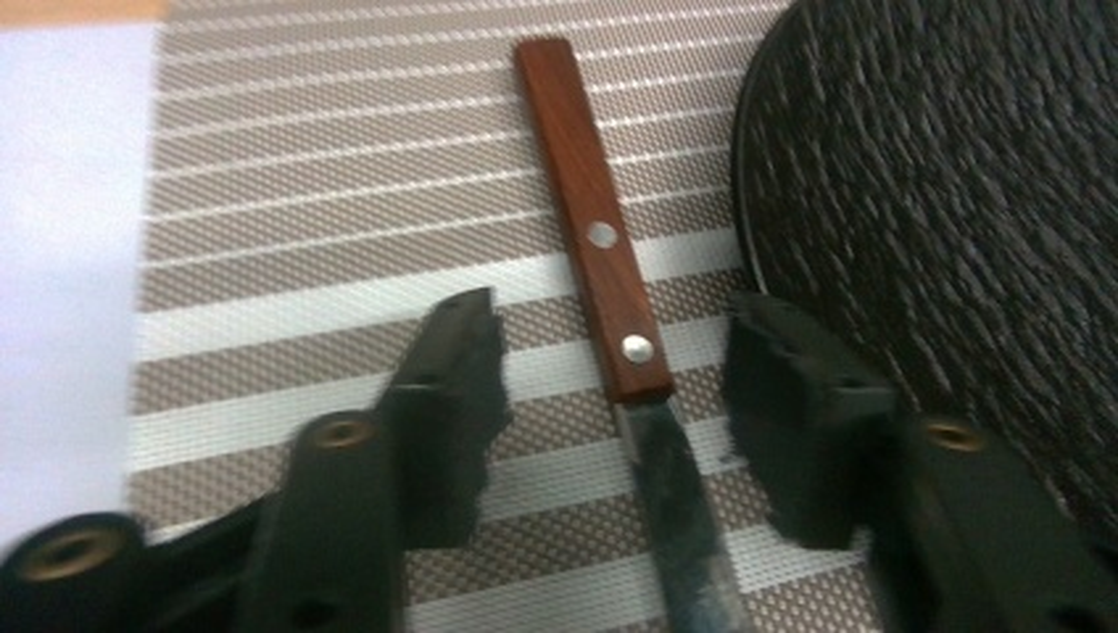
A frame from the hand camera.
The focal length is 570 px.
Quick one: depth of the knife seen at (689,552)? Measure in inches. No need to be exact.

4

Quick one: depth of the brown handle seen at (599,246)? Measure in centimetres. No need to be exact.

13

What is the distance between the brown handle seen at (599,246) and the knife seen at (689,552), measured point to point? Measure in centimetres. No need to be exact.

6

